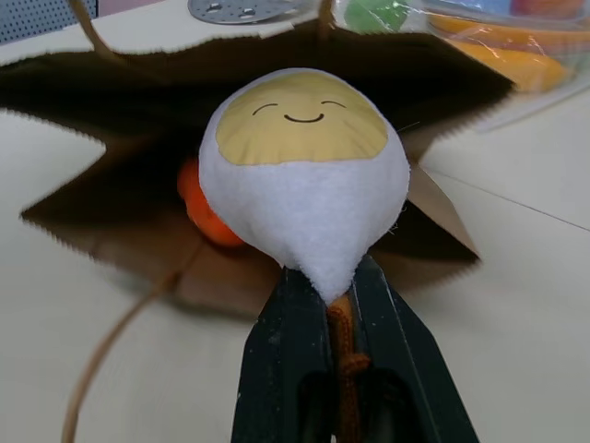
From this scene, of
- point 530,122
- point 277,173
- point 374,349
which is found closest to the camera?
point 374,349

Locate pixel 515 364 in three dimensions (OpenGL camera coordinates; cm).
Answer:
(10.4, -6.6, -16.5)

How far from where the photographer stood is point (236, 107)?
109 millimetres

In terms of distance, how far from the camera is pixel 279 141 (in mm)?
90

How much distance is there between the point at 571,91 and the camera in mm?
353

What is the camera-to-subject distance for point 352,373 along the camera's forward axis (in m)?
0.062

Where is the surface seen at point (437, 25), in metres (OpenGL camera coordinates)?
(0.158, 0.210, -0.385)

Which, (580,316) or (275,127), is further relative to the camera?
(580,316)

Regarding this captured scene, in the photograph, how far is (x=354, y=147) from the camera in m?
0.089

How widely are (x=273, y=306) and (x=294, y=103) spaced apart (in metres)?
0.058

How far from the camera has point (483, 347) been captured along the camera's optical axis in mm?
170

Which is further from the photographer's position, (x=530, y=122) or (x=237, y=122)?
(x=530, y=122)

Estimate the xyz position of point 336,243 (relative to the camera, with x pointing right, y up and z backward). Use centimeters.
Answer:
(0.9, -0.4, -7.4)

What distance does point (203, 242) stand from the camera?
0.627ft

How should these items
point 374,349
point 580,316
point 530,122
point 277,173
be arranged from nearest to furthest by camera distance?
1. point 374,349
2. point 277,173
3. point 580,316
4. point 530,122

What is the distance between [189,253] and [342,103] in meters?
0.119

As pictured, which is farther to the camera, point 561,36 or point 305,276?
point 561,36

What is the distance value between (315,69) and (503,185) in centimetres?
19.7

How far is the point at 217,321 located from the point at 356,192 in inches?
4.80

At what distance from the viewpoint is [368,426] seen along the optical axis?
6.2 centimetres

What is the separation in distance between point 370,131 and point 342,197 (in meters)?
0.027

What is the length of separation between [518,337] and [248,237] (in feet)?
0.508

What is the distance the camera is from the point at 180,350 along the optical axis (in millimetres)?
167
